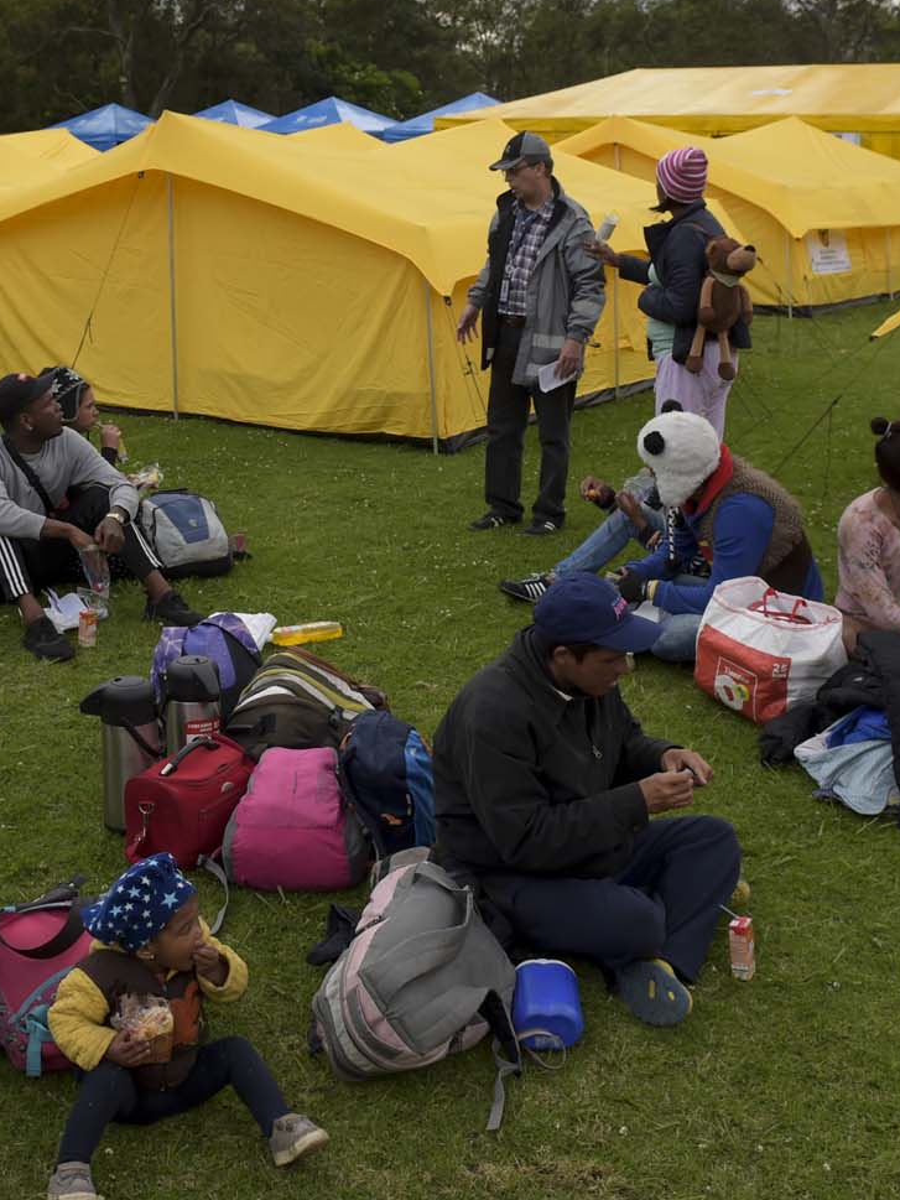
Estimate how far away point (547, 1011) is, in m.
3.812
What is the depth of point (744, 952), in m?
4.152
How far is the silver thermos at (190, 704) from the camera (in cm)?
514.8
